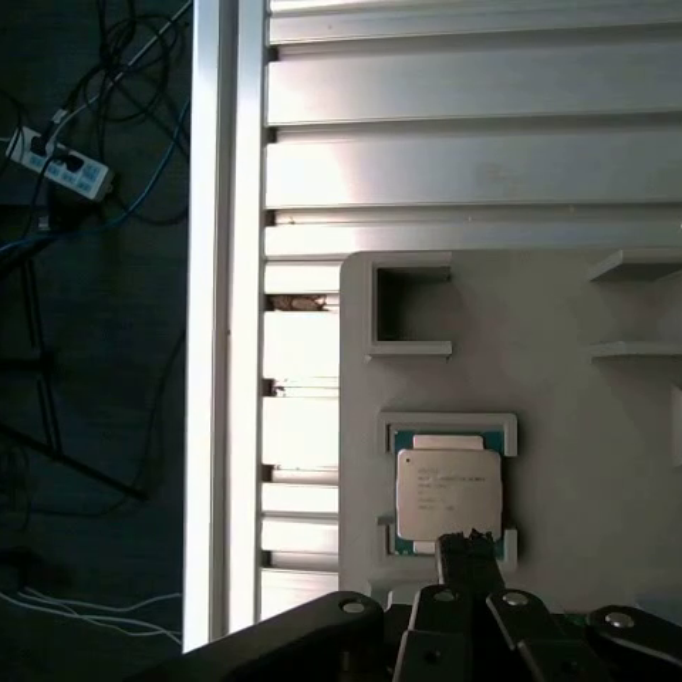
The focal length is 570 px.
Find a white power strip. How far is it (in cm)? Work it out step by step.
Pixel: (91, 181)
Edge pixels: (12, 140), (110, 188)
Span in the image = √((110 - 12)² + (188 - 140)²) = 109 px
True span ≈ 22.8 cm
Distance from the camera = focal length × true span / span in the image = 570 × 22.8 / 109 = 119.2 cm
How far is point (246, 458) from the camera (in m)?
0.263
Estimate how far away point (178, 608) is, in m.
1.108
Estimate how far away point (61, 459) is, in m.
1.008
